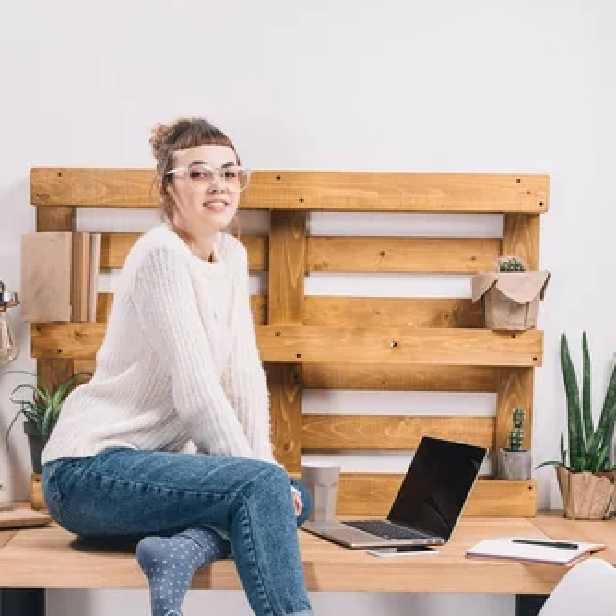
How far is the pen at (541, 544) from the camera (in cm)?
268.2
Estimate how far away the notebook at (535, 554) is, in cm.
261.5
